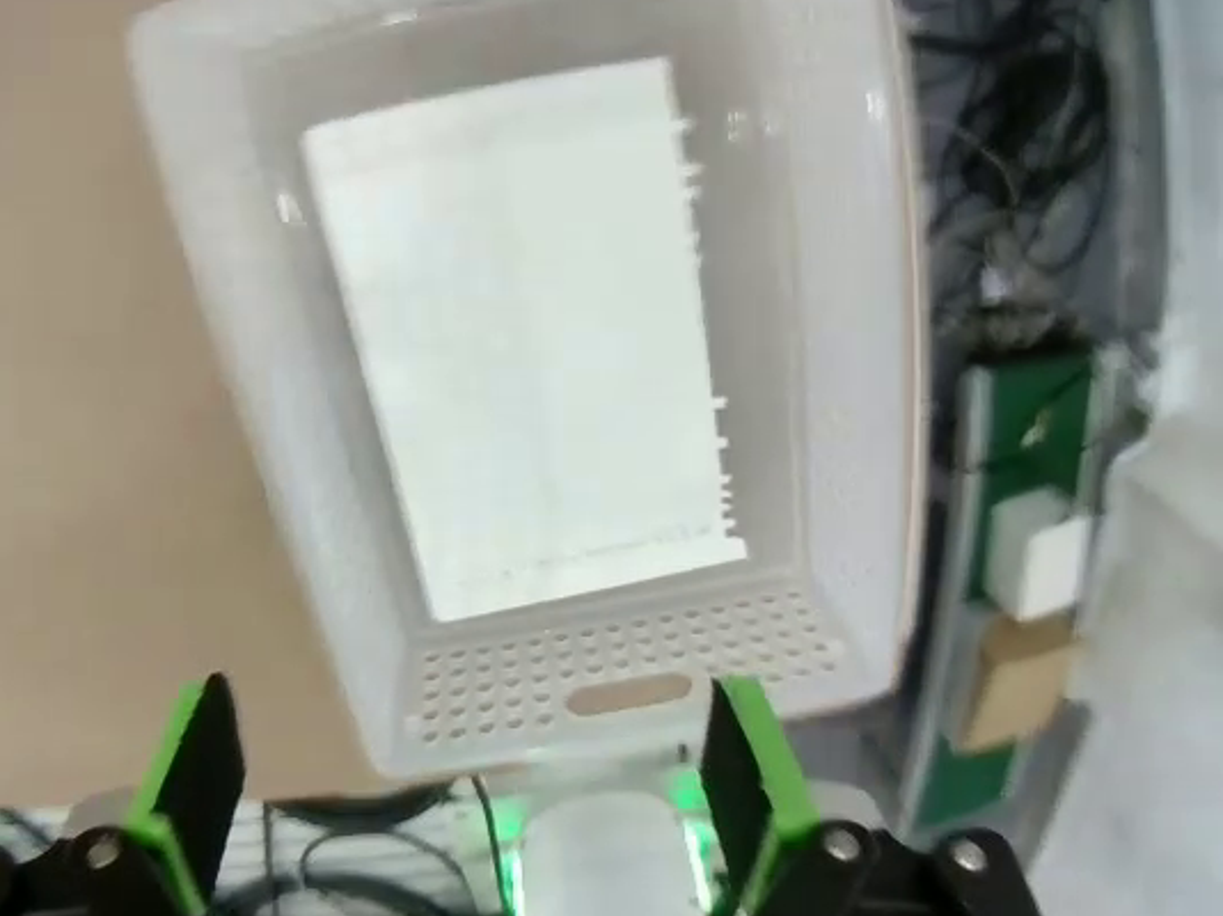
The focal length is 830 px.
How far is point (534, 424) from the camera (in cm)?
33.3
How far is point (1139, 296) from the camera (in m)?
1.12
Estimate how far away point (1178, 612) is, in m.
1.12
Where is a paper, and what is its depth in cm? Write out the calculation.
Position in the image: (507, 223)
Edge pixels: (366, 376), (702, 305)
Size in pixels = sqrt((702 - 366)^2 + (376 - 305)^2) = 343 px
True size: about 13.4 cm
Distance = focal length * true size / size in pixels = 830 * 13.4 / 343 = 32.4 cm
